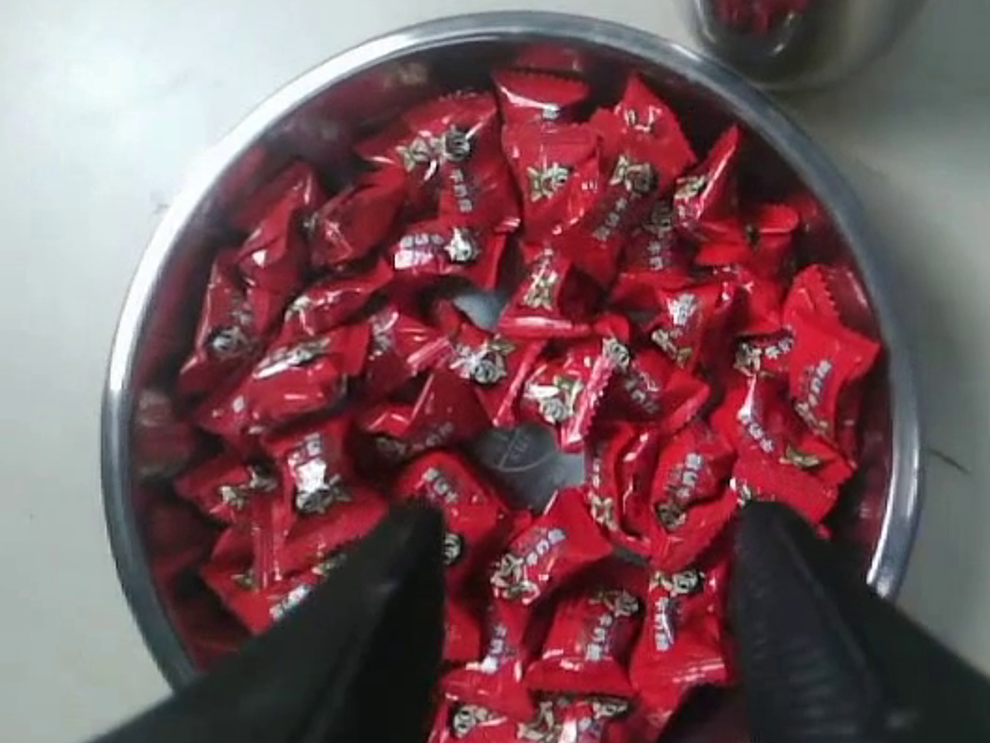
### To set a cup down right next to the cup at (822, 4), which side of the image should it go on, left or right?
right

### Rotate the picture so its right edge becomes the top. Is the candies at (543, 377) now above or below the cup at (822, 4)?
below

